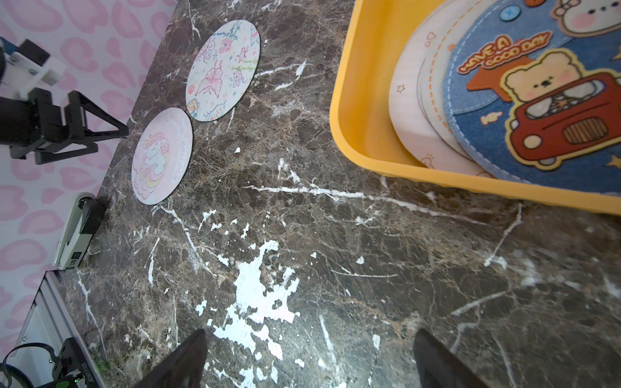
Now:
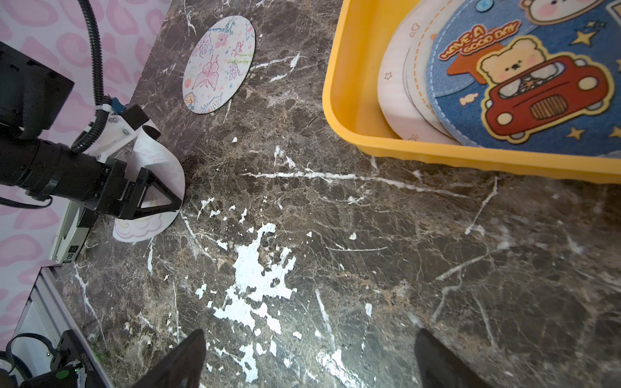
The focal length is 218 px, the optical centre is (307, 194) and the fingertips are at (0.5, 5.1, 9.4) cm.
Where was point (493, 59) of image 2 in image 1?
[520, 74]
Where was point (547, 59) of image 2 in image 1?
[584, 76]
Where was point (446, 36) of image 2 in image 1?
[466, 46]
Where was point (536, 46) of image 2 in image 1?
[570, 61]
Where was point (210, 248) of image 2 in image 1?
[211, 262]
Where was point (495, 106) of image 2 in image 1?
[522, 128]
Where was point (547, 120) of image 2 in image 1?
[583, 145]
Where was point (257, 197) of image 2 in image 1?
[260, 212]
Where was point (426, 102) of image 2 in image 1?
[442, 119]
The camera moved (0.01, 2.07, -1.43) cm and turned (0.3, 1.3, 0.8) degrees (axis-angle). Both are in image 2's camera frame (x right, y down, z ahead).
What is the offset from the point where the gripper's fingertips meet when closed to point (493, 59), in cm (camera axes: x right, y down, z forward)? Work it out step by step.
Same point in image 1: (520, 74)
Lens distortion: small, but non-square pixels can throw off triangulation
Depth ≈ 19.2 cm
Right of the camera ≈ 16.5 cm
Down from the camera ≈ -11.2 cm
From the fingertips = (right, down, depth) - fingertips = (16.5, -11.2, 19.2) - (0.5, 5.1, 9.4) = (16.0, -16.3, 9.8) cm
Between the fingers? no
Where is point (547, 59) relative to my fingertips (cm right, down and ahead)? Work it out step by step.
Same point in image 1: (584, 76)
Lens distortion: small
With the camera's turn undone = (584, 76) rotated by (-0.3, -1.3, -0.8) degrees = (569, 77)
Shift in x = 569 - 547 = 22 px
Pixels from centre = 569 - 307 = 262 px
Depth = (focal length · move right - pixels from centre · move ahead) / shift = (218 · 0.01 - 262 · (-1.43)) / 22 = (2.18 - (-374.66)) / 22 = 376.84 / 22 = 17.1 cm
Right of the camera ≈ 18.9 cm
Down from the camera ≈ -9.9 cm
From the fingertips = (right, down, depth) - fingertips = (18.9, -9.9, 17.1) - (0.5, 5.1, 9.4) = (18.4, -15.0, 7.7) cm
Between the fingers? no
